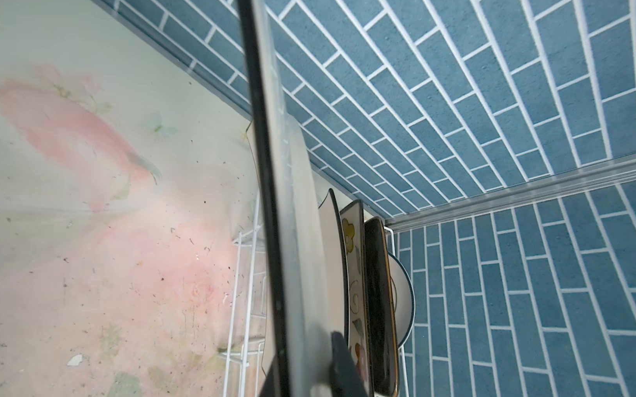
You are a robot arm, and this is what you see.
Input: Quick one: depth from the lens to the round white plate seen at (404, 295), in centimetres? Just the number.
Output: 45.4
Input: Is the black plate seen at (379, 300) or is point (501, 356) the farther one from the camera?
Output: point (501, 356)
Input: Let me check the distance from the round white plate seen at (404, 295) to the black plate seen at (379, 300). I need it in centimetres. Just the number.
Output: 13.2
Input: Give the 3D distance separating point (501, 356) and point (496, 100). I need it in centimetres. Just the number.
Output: 45.0
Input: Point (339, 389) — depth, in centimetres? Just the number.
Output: 6.5
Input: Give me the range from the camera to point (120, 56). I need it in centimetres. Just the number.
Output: 37.9
